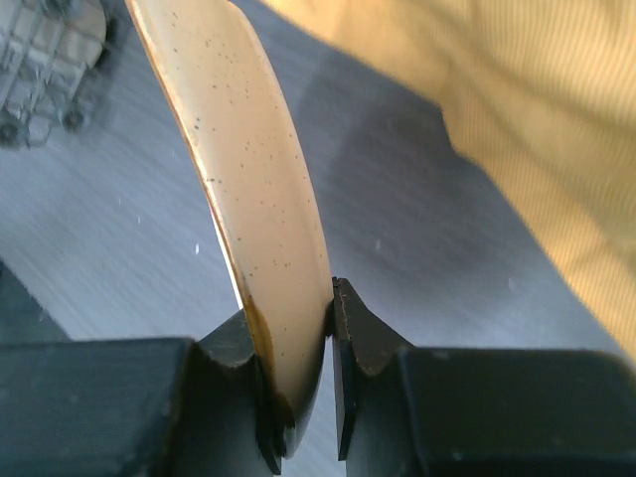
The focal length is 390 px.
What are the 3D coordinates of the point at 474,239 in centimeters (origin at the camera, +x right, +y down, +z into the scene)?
(10.7, 0.1, 26.9)

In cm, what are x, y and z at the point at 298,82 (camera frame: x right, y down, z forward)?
(-1.7, -12.8, 32.1)

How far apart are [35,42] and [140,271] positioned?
0.232 m

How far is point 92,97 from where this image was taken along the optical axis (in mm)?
419

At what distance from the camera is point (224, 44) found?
71 millimetres

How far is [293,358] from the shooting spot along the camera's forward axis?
79mm

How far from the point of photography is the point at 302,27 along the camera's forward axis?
0.315m

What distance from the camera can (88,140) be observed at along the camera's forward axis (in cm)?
42.3

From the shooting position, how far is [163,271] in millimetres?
382

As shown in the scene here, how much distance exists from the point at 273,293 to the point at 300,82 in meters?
0.285

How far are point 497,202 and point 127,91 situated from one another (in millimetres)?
369

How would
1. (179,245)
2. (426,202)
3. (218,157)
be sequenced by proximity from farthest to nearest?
1. (179,245)
2. (426,202)
3. (218,157)

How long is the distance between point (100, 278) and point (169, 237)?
109 millimetres

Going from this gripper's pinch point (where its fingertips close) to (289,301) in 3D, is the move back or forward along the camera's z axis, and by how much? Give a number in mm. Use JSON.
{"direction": "back", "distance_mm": 73}

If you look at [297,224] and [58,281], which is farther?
[58,281]

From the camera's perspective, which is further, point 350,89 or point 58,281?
point 58,281

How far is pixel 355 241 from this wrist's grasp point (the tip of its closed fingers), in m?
0.158

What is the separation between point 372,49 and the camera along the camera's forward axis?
28.8 cm

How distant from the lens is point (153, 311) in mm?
388

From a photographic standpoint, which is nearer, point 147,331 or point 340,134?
point 340,134

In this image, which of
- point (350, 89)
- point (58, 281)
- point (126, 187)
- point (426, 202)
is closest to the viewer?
point (426, 202)

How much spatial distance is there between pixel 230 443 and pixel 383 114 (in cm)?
27.6

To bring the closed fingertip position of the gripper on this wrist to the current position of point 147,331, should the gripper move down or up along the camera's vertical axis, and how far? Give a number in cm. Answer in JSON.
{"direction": "down", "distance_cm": 7.7}

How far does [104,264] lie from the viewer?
0.415 m

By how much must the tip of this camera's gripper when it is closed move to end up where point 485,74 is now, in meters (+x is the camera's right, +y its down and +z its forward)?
(0.092, -0.107, 0.059)

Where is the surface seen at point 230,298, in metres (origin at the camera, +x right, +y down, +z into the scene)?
(-0.081, 0.055, 0.351)

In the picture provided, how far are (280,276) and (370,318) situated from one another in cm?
3.6
